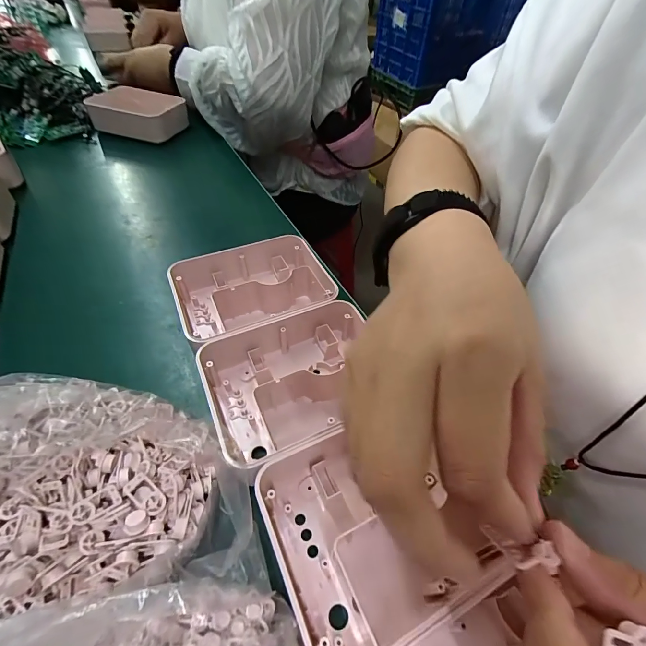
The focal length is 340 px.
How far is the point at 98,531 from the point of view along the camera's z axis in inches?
7.23

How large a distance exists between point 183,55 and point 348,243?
0.592 m

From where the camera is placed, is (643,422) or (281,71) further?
(281,71)

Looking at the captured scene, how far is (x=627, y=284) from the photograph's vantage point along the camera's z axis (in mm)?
145

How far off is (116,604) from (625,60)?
0.340 m

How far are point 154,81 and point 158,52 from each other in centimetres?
6.8

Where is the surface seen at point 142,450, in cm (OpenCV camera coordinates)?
(-11.2, 7.9, 21.0)

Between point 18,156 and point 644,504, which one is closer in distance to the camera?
point 644,504

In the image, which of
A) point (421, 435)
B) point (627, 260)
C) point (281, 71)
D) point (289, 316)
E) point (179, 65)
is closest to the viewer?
point (421, 435)

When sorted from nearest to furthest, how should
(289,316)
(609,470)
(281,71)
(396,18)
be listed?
(609,470) < (289,316) < (281,71) < (396,18)

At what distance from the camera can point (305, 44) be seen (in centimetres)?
46.4

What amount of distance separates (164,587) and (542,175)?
0.975ft

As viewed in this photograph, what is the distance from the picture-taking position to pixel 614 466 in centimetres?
16.7

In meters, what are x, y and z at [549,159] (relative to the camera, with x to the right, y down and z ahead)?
(0.126, -0.091, 0.189)

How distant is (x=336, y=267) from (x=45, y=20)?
3.324 ft

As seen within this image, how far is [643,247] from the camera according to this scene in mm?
140

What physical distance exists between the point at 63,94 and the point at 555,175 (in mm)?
701

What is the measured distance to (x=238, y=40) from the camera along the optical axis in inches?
18.08

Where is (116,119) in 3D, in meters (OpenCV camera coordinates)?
(-0.316, -0.312, 0.521)

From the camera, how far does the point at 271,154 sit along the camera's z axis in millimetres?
623

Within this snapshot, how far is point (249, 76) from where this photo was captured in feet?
1.530

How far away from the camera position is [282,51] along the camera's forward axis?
453 millimetres

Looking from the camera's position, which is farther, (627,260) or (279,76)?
(279,76)
